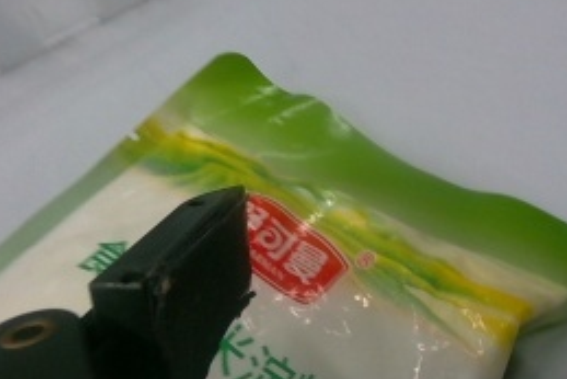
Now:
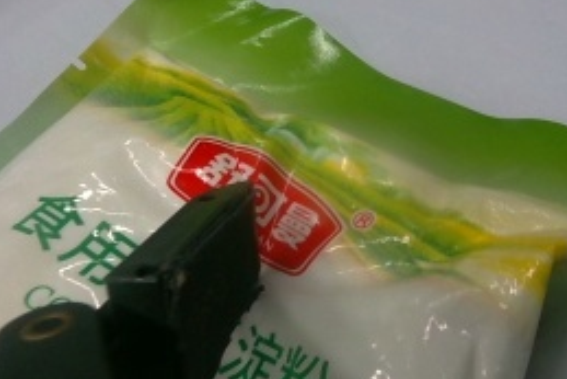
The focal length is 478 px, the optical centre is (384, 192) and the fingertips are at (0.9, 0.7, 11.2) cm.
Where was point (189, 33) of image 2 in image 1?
[222, 112]
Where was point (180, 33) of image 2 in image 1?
[215, 112]
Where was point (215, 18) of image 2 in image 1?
[245, 100]
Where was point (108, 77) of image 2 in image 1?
[155, 147]
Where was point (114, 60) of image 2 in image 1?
[161, 133]
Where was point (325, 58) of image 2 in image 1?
[335, 133]
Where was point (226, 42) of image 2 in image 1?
[253, 120]
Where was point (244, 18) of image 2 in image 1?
[268, 101]
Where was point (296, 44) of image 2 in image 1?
[311, 122]
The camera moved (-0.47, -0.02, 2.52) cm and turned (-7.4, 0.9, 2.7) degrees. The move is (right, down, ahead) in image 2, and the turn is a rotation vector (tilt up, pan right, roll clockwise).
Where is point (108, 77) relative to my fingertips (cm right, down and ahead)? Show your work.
In image 1: (155, 147)
Lens distortion: small
With the camera's turn undone = (155, 147) rotated by (7.4, -0.9, -2.7) degrees = (138, 94)
Disparity in x = 138 - 108 = 30 px
Pixels from centre = 138 - 384 = -246 px
Depth = (focal length * move right - pixels from centre * move ahead) / disparity = (478 * (-0.47) - (-246) * 2.52) / 30 = (-224.66 - (-619.92)) / 30 = 395.26 / 30 = 13.2 cm
Right of the camera = (x - centre x) * depth / focal length = (108 - 384) * 13.2 / 478 = -7.6 cm
Down from the camera = (y - centre y) * depth / focal length = (77 - 192) * 13.2 / 478 = -3.2 cm
From the fingertips = (right, down, depth) - fingertips = (-7.6, -3.2, 13.2) - (0.9, 0.7, 11.2) = (-8.5, -3.9, 2.0) cm
Between the fingers? no
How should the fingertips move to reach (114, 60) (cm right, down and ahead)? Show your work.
In image 1: (161, 133)
Lens distortion: small
With the camera's turn undone = (161, 133) rotated by (7.4, -0.9, -2.7) degrees = (142, 79)
Disparity in x = 142 - 114 = 28 px
Pixels from centre = 142 - 384 = -242 px
Depth = (focal length * move right - pixels from centre * move ahead) / disparity = (478 * (-0.47) - (-242) * 2.52) / 28 = (-224.66 - (-609.84)) / 28 = 385.18 / 28 = 13.8 cm
Right of the camera = (x - centre x) * depth / focal length = (114 - 384) * 13.8 / 478 = -7.8 cm
Down from the camera = (y - centre y) * depth / focal length = (60 - 192) * 13.8 / 478 = -3.8 cm
From the fingertips = (right, down, depth) - fingertips = (-7.8, -3.8, 13.8) - (0.9, 0.7, 11.2) = (-8.7, -4.5, 2.6) cm
Between the fingers? no
